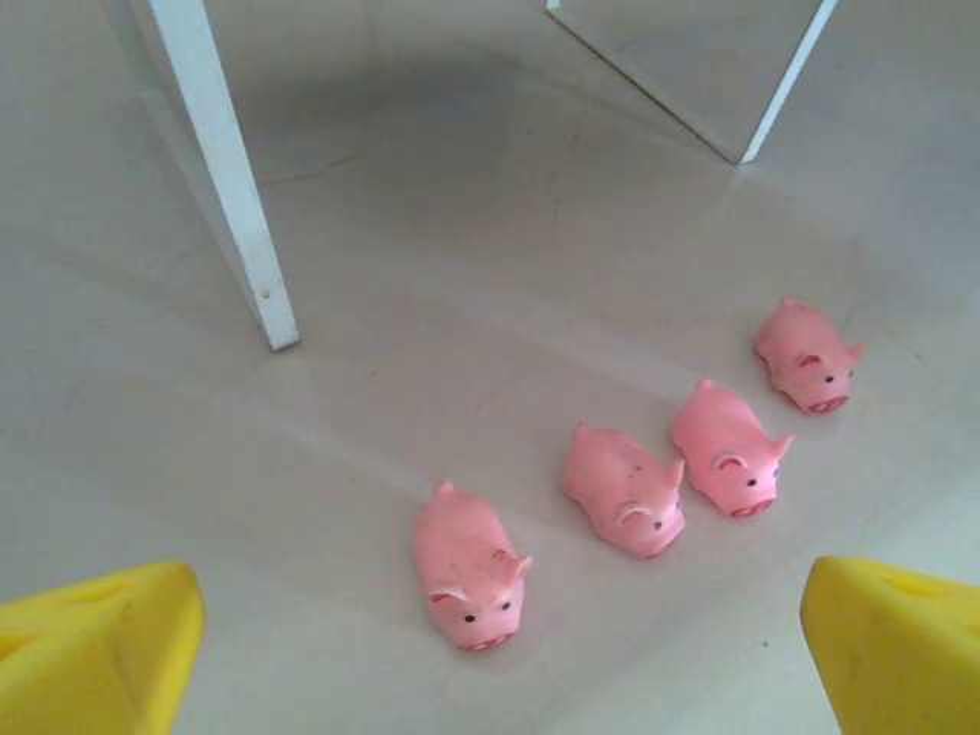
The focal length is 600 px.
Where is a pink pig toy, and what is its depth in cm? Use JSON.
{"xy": [470, 573], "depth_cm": 17.7}
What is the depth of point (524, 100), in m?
0.374
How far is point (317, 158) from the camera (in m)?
0.321
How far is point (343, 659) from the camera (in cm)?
18.3
